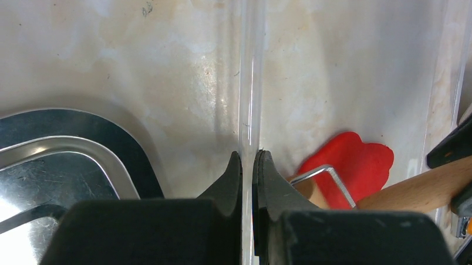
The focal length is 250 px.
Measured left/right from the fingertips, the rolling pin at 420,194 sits 11 cm to the right.
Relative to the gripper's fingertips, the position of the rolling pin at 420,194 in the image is lower.
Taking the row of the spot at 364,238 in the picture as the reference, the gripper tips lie above it.
